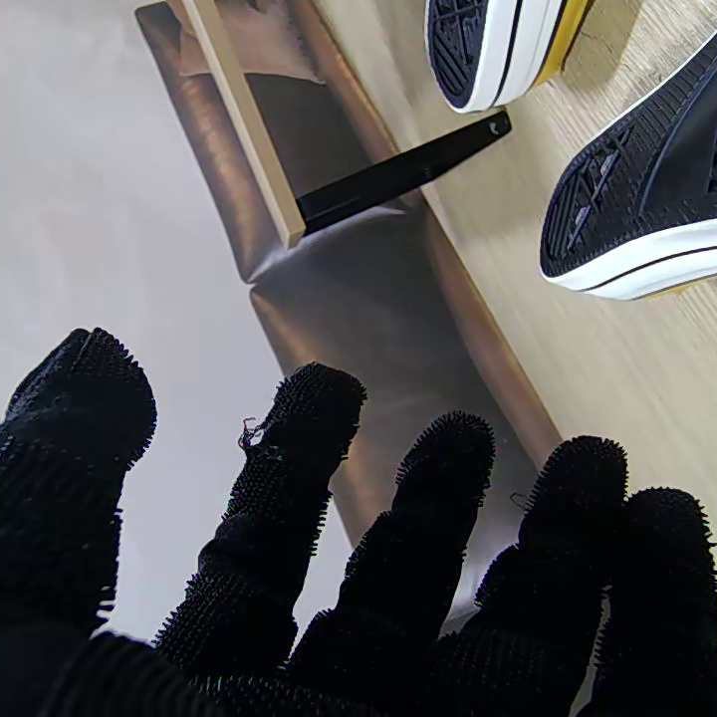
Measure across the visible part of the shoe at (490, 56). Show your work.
Actual size ≈ 6.7 cm
Opposite edges: (429, 56), (565, 56)
Size in pixels = 565 - 429 = 136 px
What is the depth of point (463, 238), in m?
0.506
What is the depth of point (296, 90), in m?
0.661
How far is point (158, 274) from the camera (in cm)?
58.1
